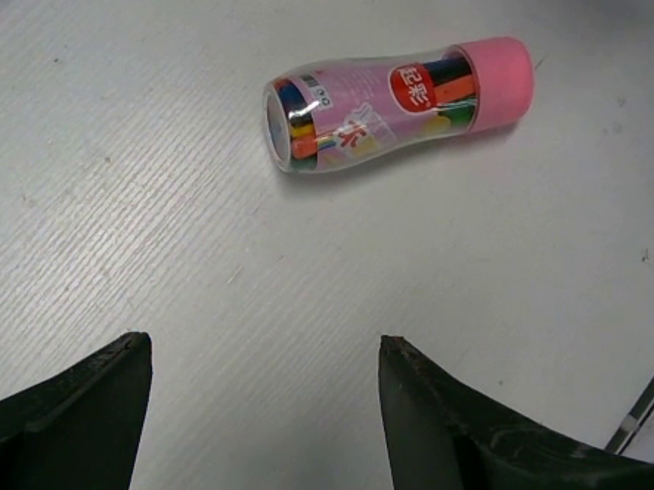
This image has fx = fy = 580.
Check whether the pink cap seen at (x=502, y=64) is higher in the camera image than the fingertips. yes
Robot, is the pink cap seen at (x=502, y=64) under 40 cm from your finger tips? yes
